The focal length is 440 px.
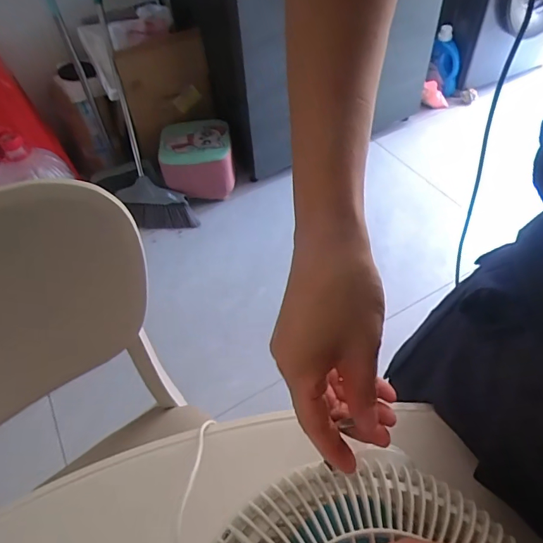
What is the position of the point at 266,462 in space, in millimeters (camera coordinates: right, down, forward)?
(-4, 162, 377)

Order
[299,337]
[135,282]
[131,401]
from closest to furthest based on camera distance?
[299,337], [135,282], [131,401]

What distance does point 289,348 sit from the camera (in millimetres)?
234

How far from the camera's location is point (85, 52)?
5.058ft

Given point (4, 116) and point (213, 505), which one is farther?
point (4, 116)

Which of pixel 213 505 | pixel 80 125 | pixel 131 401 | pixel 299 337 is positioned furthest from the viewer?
pixel 80 125

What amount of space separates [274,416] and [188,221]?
1.340 meters

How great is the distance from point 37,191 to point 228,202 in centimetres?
117.6

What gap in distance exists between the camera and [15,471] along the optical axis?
42.95 inches

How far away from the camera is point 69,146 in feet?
5.303

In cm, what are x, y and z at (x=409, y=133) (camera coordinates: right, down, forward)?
(58.6, -58.6, 185.3)

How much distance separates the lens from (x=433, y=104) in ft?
5.913

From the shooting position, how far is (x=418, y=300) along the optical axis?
1337mm

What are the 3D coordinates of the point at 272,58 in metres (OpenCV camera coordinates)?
(0.003, -0.661, 1.347)

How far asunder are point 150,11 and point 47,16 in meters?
0.370

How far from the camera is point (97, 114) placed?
5.236ft

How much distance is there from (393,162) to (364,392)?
1.543m

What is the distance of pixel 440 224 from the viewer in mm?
1636

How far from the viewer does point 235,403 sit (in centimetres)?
116.1

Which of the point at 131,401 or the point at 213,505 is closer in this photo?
the point at 213,505

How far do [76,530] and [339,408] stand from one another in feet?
0.798

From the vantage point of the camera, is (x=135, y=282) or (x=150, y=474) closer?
(x=150, y=474)

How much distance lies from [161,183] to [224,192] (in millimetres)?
226
